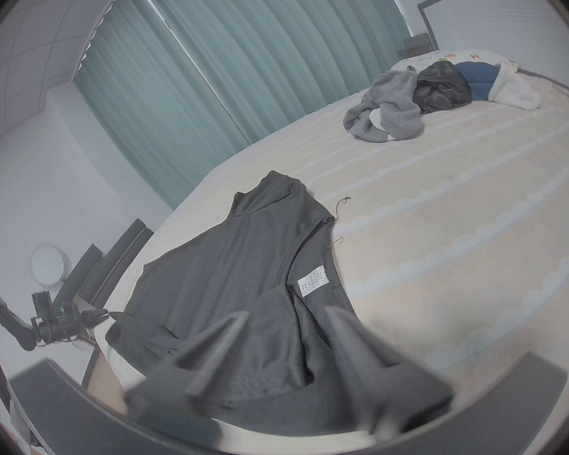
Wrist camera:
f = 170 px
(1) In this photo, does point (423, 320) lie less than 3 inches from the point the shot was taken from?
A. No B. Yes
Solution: A
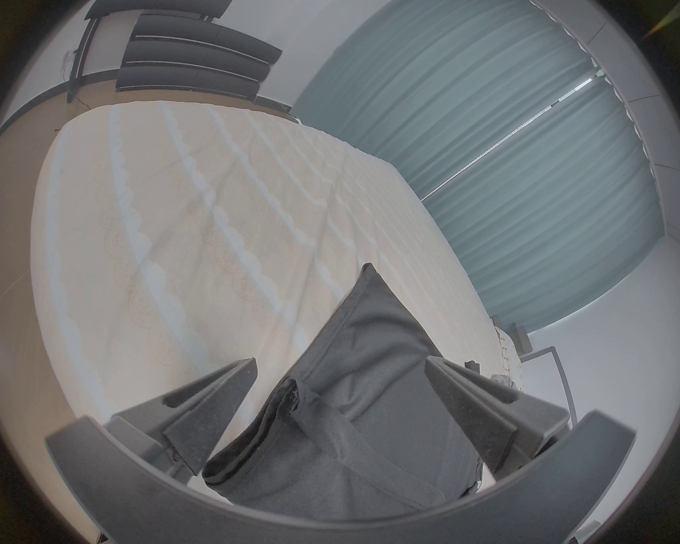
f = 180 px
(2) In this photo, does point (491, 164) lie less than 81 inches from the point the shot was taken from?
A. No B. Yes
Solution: B
